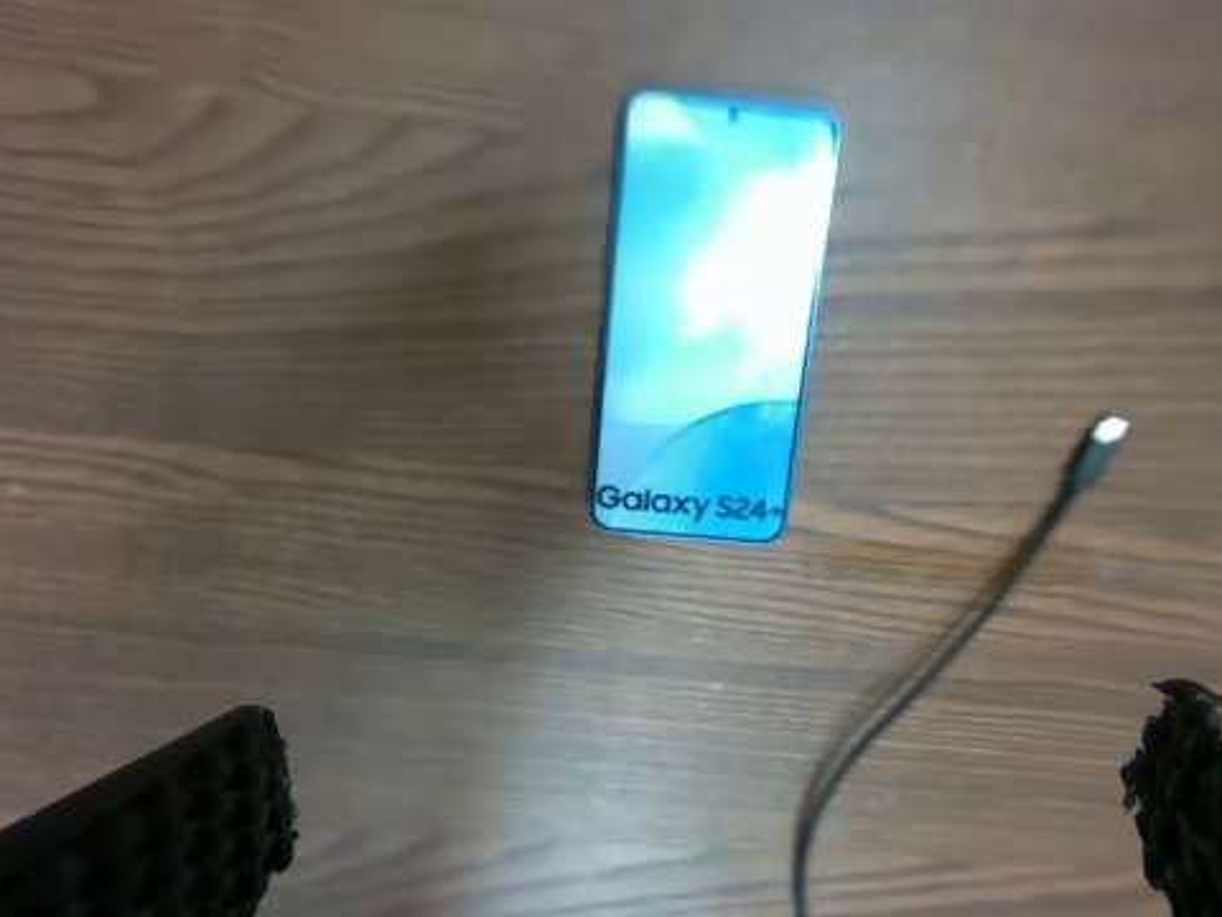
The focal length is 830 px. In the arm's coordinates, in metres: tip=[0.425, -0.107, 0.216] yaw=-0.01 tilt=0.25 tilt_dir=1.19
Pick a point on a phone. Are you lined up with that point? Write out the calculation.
Phone: at (724, 164)
Where the gripper would land: (634, 419)
Error right in the picture ≈ 0.031 m
Error up in the picture ≈ 0.089 m
Picture right, in the arm's axes = (cos(yaw), sin(yaw)) = (cos(-0.01), sin(-0.01)) = (1.000, -0.010)
Picture up, in the arm's axes = (-sin(yaw), cos(yaw)) = (0.010, 1.000)
Move = error right × picture right + error up × picture up = 0.031 × (1.000, -0.010) + 0.089 × (0.010, 1.000) = (0.032, 0.089) m
New position = tip + move = (0.425, -0.107) + (0.032, 0.089) = (0.457, -0.018) m
Length of the move = √(0.032² + 0.089²) = 0.095 m
Lined up (within 0.02 m)? 0.095 ≥ 0.02, so no
